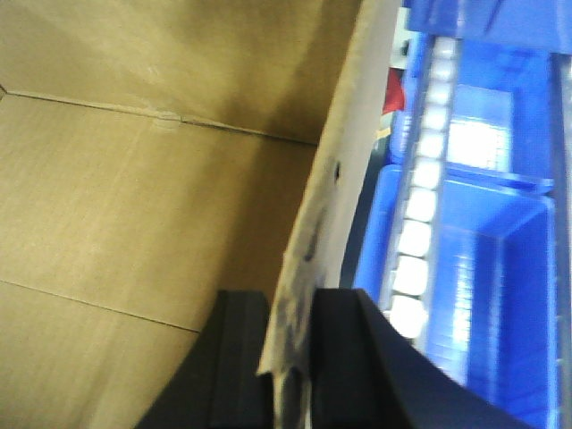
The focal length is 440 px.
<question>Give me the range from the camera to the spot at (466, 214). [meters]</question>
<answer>About 0.915 m from the camera.</answer>
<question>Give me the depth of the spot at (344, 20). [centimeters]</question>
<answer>21.5 cm or so.</answer>
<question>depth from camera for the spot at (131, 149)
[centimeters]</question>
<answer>The camera is 34.1 cm from the spot at (131, 149).</answer>
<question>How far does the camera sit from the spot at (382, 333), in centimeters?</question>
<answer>The camera is 8.8 cm from the spot at (382, 333).</answer>
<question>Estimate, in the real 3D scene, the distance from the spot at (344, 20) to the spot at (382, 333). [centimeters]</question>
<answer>It's about 17.1 cm.</answer>
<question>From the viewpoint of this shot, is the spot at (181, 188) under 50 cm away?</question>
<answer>yes</answer>
